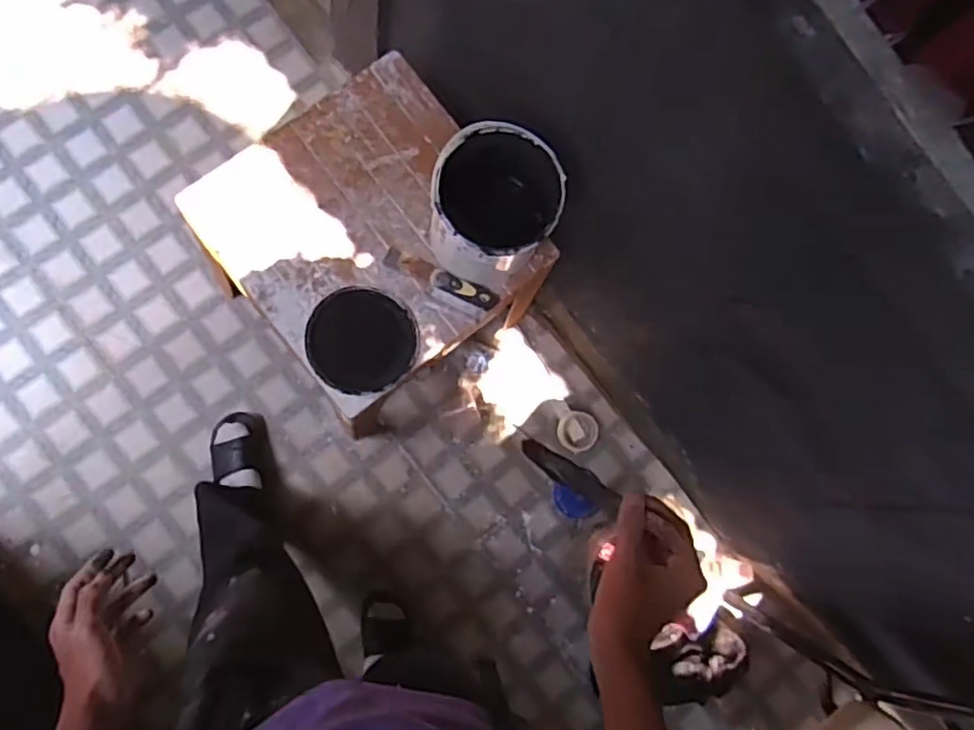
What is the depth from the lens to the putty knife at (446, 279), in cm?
106.7
